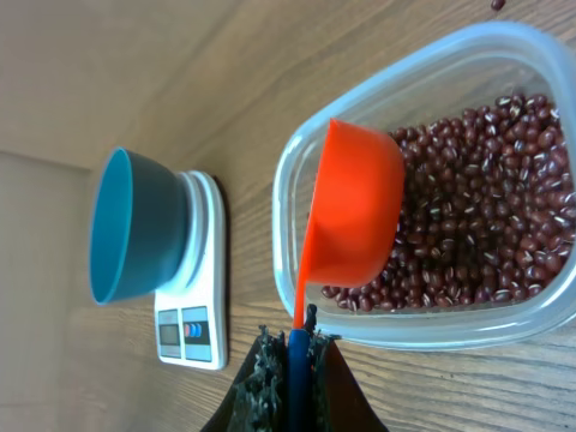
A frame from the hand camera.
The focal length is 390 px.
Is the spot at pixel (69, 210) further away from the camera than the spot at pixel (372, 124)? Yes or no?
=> yes
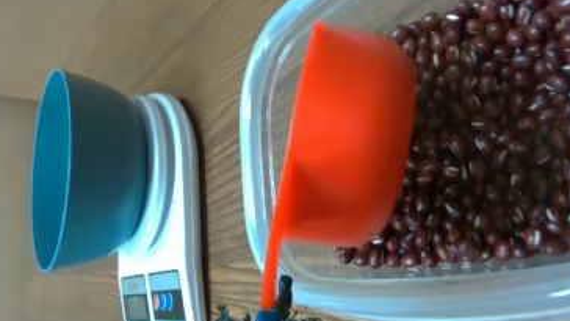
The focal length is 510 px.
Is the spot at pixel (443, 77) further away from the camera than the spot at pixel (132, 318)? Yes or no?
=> no
